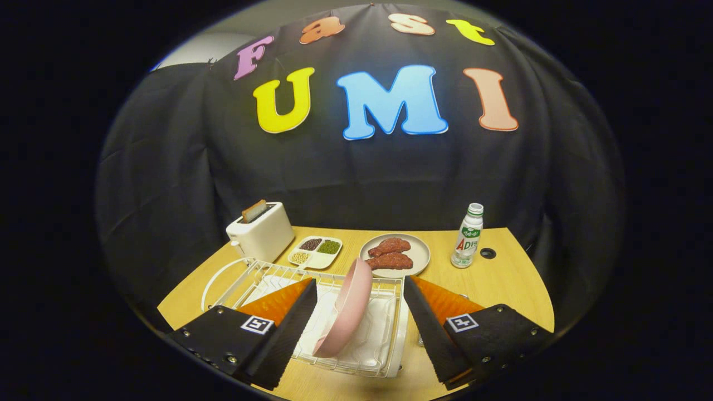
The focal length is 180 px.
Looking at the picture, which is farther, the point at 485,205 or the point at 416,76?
the point at 485,205

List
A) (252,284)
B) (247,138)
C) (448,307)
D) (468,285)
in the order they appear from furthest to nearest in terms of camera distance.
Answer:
(247,138)
(252,284)
(468,285)
(448,307)

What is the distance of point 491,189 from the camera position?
55.1 centimetres

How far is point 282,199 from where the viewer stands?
78.2cm

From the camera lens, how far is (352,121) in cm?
58.6

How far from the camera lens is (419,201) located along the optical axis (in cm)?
65.0

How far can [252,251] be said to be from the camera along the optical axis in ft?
1.538

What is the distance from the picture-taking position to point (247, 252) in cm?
46.8

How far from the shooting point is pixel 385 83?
49.4 centimetres

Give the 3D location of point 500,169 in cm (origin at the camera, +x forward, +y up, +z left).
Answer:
(50.9, 15.8, -49.8)

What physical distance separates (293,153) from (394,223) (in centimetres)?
52.4

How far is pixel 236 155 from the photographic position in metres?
0.721

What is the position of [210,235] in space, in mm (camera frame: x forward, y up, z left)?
(802, -193, 910)

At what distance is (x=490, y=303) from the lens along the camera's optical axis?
283 mm

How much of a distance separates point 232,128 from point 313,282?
0.968 metres

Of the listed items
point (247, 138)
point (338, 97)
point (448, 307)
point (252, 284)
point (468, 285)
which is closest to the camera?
point (448, 307)

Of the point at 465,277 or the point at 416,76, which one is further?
the point at 416,76

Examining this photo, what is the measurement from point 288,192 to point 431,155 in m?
0.607

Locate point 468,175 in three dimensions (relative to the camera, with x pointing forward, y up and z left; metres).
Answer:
(0.557, 0.129, -0.373)

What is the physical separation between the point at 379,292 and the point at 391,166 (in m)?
0.466

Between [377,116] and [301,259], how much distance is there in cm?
60.3

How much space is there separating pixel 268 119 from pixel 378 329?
91.5 centimetres

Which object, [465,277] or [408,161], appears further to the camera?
[408,161]
